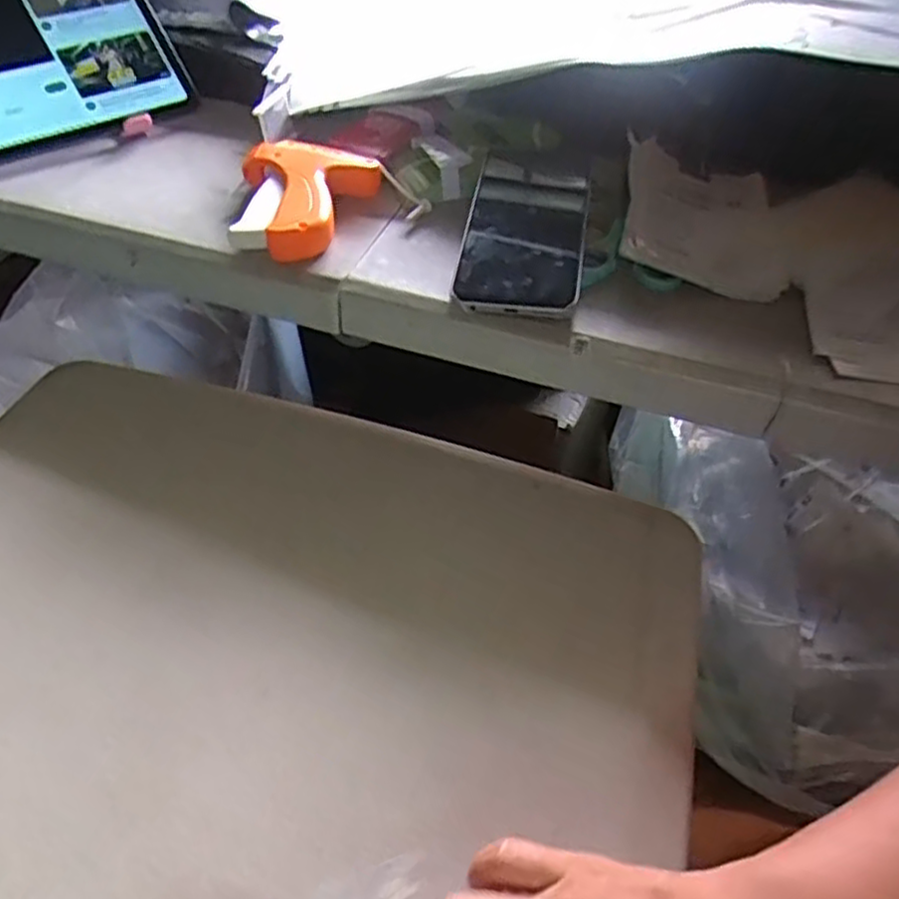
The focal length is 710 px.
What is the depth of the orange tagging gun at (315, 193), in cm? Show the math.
Opposite edges: (242, 174), (383, 174)
Actual size ~ 9.7 cm
Size in the image = 383 - 242 = 141 px
Distance from the camera = focal length * actual size / size in the image = 710 * 9.7 / 141 = 48.8 cm
